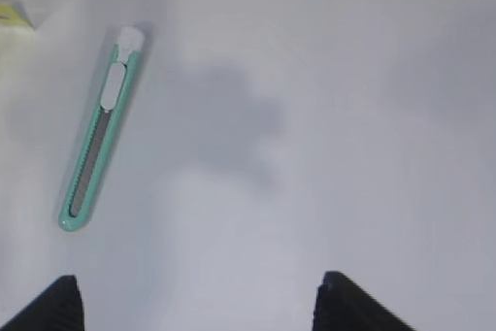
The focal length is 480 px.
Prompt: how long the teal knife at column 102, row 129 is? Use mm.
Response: Best guess, 126mm.

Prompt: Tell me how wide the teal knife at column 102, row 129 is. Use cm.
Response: Approximately 1.7cm.

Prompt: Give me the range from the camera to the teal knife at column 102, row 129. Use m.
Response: That's 0.283m.

